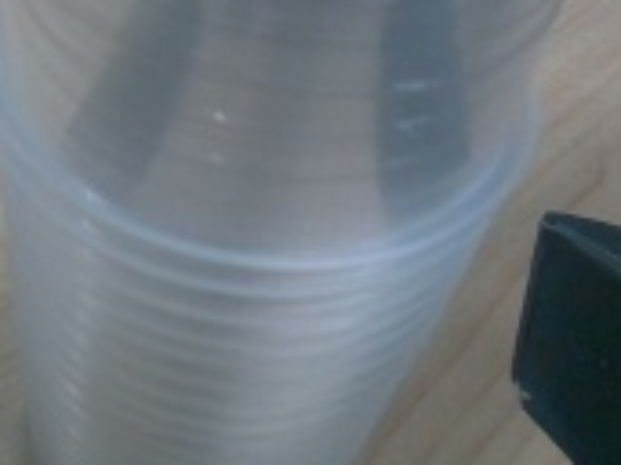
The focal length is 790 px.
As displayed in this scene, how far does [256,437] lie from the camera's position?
11.7 centimetres

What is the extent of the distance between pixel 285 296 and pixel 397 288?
1.5 centimetres

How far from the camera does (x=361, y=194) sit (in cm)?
8.7

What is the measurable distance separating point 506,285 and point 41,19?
0.164 m

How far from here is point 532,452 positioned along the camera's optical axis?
187mm

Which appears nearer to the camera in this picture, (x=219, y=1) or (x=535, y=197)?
(x=219, y=1)

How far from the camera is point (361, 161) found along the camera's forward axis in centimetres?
8.4

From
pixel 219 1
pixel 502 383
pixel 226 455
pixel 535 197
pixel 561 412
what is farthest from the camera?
pixel 535 197

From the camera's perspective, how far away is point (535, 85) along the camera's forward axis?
27.9 centimetres

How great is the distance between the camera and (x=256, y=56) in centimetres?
7.4

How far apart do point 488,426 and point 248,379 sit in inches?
3.93

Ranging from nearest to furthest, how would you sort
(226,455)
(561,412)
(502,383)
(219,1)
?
(219,1)
(561,412)
(226,455)
(502,383)

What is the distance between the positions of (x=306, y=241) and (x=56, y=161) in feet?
0.099

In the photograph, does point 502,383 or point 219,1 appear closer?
point 219,1

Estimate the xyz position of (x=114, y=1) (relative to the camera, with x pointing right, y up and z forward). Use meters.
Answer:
(-0.018, 0.022, 0.072)

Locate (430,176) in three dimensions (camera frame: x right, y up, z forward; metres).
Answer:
(0.013, 0.006, 0.092)

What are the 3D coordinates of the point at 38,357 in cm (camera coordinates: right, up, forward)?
(-4.3, -2.0, 11.9)

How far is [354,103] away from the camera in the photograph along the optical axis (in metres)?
0.079

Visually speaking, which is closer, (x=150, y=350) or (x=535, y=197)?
(x=150, y=350)

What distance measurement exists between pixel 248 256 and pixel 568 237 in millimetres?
37

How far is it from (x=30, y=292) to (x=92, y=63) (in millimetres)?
43

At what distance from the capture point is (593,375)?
94 mm

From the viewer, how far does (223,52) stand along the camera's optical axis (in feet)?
0.242
